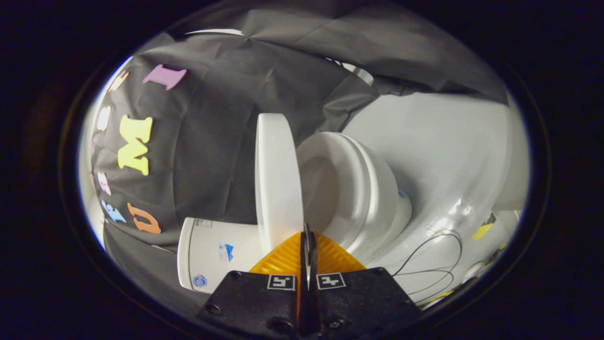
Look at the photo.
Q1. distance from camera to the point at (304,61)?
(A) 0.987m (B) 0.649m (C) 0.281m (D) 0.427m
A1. (B) 0.649m

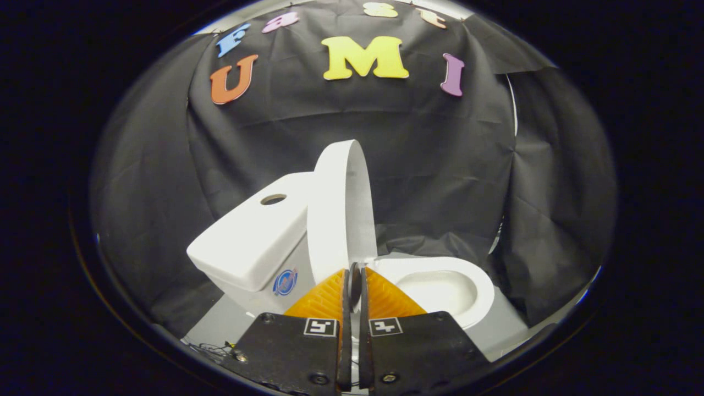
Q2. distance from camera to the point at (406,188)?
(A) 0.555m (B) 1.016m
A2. (B) 1.016m

